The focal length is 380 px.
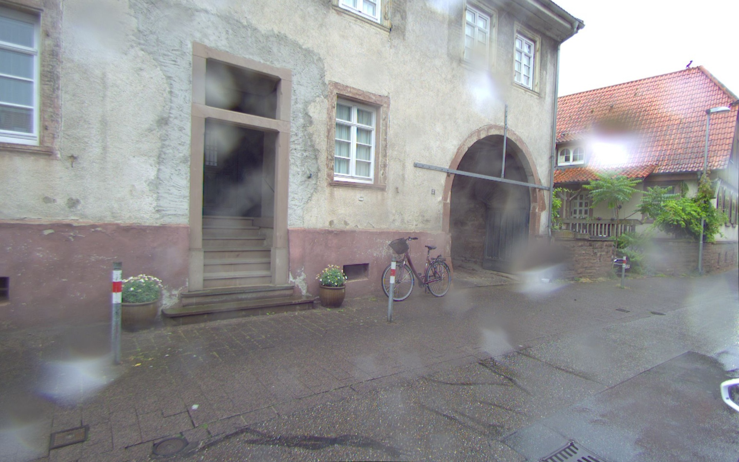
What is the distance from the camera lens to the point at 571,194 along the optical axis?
1887cm

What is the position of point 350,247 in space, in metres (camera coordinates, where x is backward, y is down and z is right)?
(-6.88, 0.24, -0.40)

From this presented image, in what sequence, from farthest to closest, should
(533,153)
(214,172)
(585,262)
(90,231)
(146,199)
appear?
1. (585,262)
2. (533,153)
3. (214,172)
4. (146,199)
5. (90,231)

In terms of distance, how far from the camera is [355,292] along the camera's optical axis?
275 inches

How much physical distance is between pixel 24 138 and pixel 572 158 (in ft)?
73.5

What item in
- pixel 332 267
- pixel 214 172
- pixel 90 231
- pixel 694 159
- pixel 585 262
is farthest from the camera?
pixel 694 159

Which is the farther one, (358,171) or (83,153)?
(358,171)

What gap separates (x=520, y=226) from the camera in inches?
439

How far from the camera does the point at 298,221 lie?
631cm

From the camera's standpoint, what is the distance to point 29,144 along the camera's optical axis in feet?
14.0

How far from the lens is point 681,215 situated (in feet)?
48.2

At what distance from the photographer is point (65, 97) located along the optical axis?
445 centimetres

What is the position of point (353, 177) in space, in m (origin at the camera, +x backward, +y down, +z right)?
(-7.20, -1.03, -0.35)

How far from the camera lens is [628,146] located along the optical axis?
62.6 ft

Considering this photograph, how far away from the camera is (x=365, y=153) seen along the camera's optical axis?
7.50 metres

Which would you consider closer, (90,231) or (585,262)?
(90,231)

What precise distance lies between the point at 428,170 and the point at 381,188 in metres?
1.37

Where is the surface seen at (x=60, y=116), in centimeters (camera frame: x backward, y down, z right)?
(-442, -131, -363)

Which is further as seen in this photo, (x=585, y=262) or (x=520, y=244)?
(x=585, y=262)

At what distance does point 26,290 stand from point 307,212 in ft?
12.0

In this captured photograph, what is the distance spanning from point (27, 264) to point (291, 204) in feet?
11.0

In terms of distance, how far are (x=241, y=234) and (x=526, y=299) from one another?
225 inches

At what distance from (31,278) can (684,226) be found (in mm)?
20164
